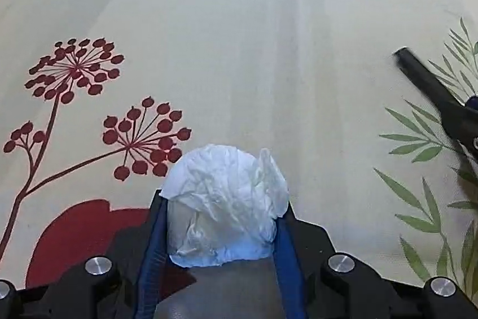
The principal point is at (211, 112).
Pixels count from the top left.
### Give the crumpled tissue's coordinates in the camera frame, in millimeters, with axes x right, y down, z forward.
(2, 26, 97)

